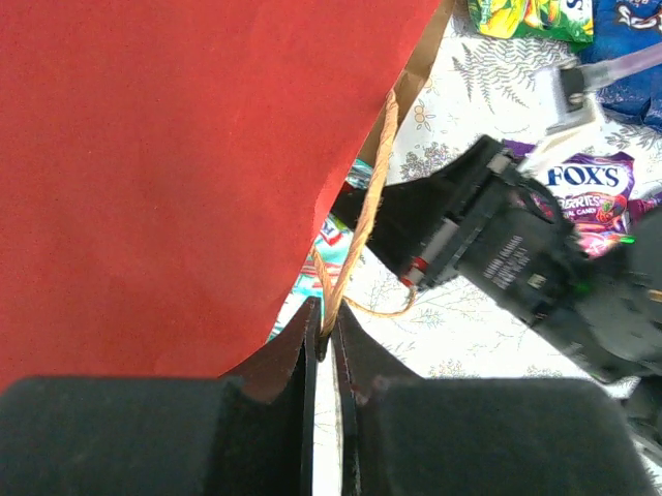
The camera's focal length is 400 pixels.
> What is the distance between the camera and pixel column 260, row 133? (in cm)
around 14.6 cm
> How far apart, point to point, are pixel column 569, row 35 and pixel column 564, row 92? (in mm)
around 264 mm
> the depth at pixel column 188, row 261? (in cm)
around 14.9 cm
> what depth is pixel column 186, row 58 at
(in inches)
around 5.6 in
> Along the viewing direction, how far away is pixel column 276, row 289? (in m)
around 0.153 m
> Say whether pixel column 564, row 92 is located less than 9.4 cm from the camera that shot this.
no
